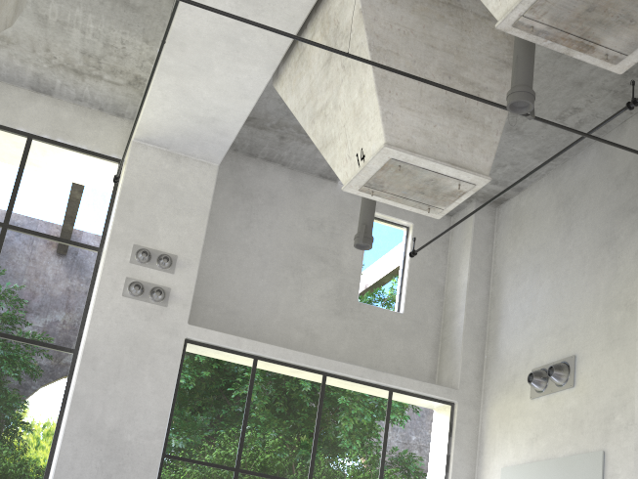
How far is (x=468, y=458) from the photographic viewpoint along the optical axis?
44.5ft

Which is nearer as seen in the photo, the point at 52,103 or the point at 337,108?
the point at 337,108

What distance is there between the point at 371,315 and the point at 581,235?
379cm

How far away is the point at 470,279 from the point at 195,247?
477 centimetres

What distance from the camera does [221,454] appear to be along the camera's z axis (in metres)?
27.9

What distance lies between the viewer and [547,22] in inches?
270

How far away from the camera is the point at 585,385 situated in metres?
11.6

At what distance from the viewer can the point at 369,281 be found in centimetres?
4073

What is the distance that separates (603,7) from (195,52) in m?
5.82

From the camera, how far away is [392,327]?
48.5 feet

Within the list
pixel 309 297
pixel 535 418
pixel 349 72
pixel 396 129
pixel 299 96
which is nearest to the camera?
pixel 396 129

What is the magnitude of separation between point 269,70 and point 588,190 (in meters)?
5.10

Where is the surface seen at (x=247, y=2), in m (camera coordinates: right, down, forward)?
(-0.82, -2.70, 10.07)

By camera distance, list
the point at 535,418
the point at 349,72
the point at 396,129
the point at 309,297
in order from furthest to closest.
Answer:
the point at 309,297 > the point at 535,418 > the point at 349,72 > the point at 396,129

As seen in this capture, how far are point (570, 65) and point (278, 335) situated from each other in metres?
5.99

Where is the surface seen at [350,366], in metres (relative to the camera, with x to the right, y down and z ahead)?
(0.49, 1.99, 13.38)

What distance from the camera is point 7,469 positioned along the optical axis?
77.0 feet

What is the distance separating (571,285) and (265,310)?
479cm

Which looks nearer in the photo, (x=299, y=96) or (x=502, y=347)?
(x=299, y=96)

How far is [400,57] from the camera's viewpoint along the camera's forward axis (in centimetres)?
905

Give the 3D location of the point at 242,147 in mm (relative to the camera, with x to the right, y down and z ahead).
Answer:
(-1296, -1552, 14673)

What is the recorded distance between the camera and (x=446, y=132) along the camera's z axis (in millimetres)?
8936

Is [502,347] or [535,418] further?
[502,347]
